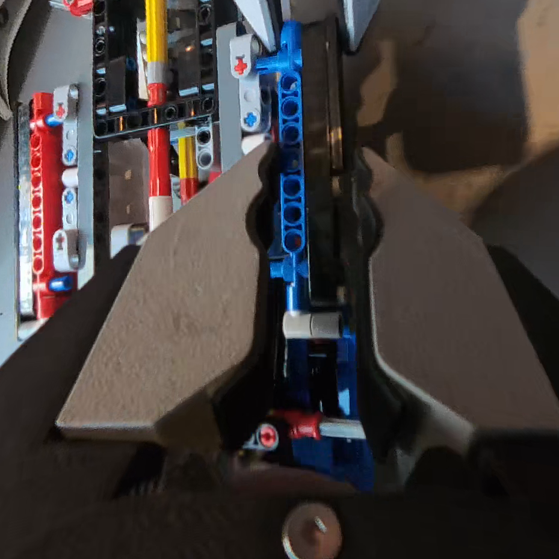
In this image, is the spot at pixel (214, 196) over 200 mm away from the camera?
Answer: no
How far from the camera would you say the black panel at (322, 107) is, in mm? Leave out the unit.
Answer: 139
Compute the depth of the blue holed beam at (290, 182) in camera coordinates. Use mm. Leave out the unit.
Answer: 141
Please tell me whether the spot at pixel (187, 0) or the spot at pixel (180, 371) is farther from the camera.
Answer: spot at pixel (187, 0)
Quick one: depth of the spot at pixel (39, 450), in mm? Leave out the unit.
Answer: 68
Quick one: the spot at pixel (138, 384) or the spot at pixel (130, 71), which is farther out from the camera?
Answer: spot at pixel (130, 71)
Looking at this photo, what's the depth of the spot at pixel (403, 363), in mm? Leave out the unit.
Answer: 74
The black panel at (322, 107) is how far from the blue holed beam at (290, 182), in mm? Leave out the unit.
Answer: 25
